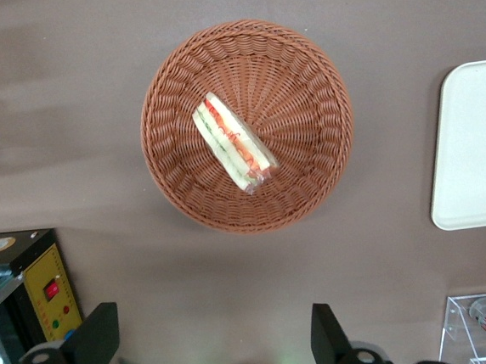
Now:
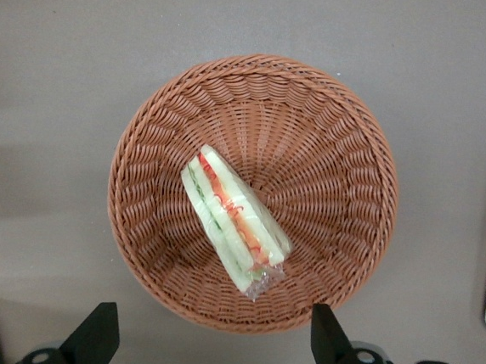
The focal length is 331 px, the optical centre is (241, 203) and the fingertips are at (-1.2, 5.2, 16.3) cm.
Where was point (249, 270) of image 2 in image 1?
[246, 174]
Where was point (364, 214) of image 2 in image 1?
[330, 137]
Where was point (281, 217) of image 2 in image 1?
[270, 145]
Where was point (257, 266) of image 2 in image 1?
[251, 172]
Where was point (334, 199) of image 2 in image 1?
[308, 128]
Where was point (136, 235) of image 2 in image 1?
[163, 165]
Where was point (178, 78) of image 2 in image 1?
[185, 42]
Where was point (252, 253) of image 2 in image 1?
[247, 163]
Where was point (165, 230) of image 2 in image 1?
[183, 162]
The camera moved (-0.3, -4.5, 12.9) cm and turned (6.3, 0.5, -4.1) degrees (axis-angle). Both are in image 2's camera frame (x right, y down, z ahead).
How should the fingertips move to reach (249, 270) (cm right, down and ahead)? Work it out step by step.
Same point in image 1: (246, 174)
Lens distortion: small
Corrected for the turn = (246, 174) rotated by (-6.3, -0.5, 4.1) degrees = (244, 211)
Shift in y = 211 - 270 = -59 px
Pixels from centre = 211 - 203 = 8 px
Depth = (focal length * move down - pixels from centre * move ahead) / shift = (331 * (-4.5) - 8 * 12.9) / (-59) = (-1489.5 - 103.2) / (-59) = -1592.7 / (-59) = 27.0 cm
Right of the camera = (x - centre x) * depth / focal length = (249 - 241) * 27.0 / 331 = 0.7 cm
Down from the camera = (y - centre y) * depth / focal length = (270 - 203) * 27.0 / 331 = 5.5 cm
From the fingertips = (right, down, depth) - fingertips = (0.7, 5.5, 27.0) - (-1.2, 5.2, 16.3) = (1.9, 0.3, 10.7) cm
If I closed now, would that point be between the fingertips? no
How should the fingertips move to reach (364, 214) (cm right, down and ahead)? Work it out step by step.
Same point in image 1: (330, 137)
Lens distortion: small
Corrected for the turn = (330, 137) rotated by (-6.3, -0.5, 4.1) degrees = (329, 181)
Shift in x = 329 - 364 = -35 px
Pixels from centre = 329 - 241 = 88 px
Depth = (focal length * move right - pixels from centre * move ahead) / shift = (331 * (-0.3) - 88 * 12.9) / (-35) = (-99.3 - 1135.2) / (-35) = -1234.5 / (-35) = 35.3 cm
Right of the camera = (x - centre x) * depth / focal length = (364 - 241) * 35.3 / 331 = 13.1 cm
Down from the camera = (y - centre y) * depth / focal length = (214 - 203) * 35.3 / 331 = 1.2 cm
From the fingertips = (right, down, depth) - fingertips = (13.1, 1.2, 35.3) - (-1.2, 5.2, 16.3) = (14.3, -4.0, 19.0) cm
If I closed now, would that point be between the fingertips? no
